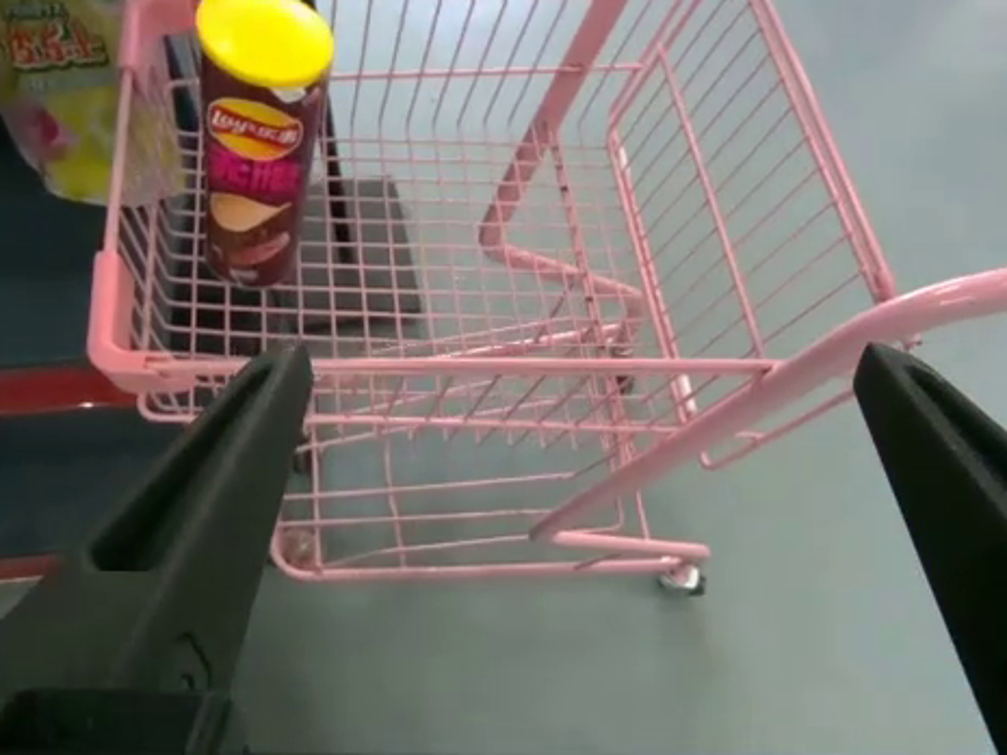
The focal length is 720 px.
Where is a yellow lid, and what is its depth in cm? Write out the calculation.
Pixel: (265, 35)
Endpoints: (202, 44), (334, 44)
Size in pixels = 334 - 202 = 132 px
Actual size ≈ 6.6 cm
Distance from the camera = focal length × actual size / size in pixels = 720 × 6.6 / 132 = 36.0 cm
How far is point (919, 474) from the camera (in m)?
0.100
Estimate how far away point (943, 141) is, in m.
1.679
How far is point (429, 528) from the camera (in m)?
1.082
